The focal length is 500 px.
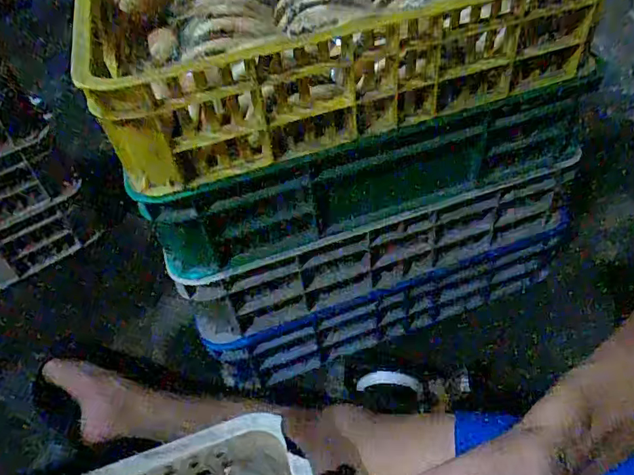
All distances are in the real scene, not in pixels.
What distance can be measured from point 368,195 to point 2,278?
882mm

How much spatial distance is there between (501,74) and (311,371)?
0.542 meters

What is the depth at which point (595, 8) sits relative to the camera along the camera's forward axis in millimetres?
547

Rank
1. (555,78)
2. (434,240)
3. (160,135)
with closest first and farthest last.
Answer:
(160,135) → (555,78) → (434,240)

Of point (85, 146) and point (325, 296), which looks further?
point (85, 146)

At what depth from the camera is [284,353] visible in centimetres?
78.0

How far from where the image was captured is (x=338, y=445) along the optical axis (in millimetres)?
544

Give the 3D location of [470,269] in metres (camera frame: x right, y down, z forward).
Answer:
(0.248, 0.051, 0.798)

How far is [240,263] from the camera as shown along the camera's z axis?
631 mm

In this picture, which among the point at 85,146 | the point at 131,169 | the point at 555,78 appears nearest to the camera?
the point at 131,169

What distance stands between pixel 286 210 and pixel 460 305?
39.8 cm

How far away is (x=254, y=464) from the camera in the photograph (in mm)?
501

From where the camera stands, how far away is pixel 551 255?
2.715ft

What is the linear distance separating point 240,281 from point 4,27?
607 millimetres

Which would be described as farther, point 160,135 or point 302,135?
point 302,135

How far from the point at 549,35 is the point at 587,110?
0.140m

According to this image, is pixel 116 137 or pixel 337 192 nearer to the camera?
pixel 116 137

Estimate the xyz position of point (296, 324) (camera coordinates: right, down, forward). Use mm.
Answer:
(-30, 128, 743)

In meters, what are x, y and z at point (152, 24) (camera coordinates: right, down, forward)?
(-0.243, -0.315, 0.725)

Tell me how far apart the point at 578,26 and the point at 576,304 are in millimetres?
515

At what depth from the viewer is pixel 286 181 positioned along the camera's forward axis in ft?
1.899

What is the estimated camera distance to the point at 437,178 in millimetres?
655

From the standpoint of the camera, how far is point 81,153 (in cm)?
102.4
